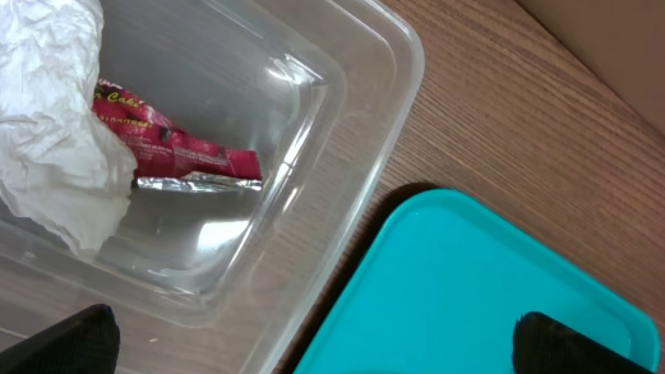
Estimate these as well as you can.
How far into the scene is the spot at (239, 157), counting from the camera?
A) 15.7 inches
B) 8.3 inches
B)
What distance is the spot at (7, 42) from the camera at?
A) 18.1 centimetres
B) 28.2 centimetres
A)
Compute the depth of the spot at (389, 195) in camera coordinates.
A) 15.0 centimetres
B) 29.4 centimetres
B)
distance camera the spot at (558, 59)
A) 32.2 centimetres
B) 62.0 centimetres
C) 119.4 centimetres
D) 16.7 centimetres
A)
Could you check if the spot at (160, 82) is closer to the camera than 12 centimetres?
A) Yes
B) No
B)
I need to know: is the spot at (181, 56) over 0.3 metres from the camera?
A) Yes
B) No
B)
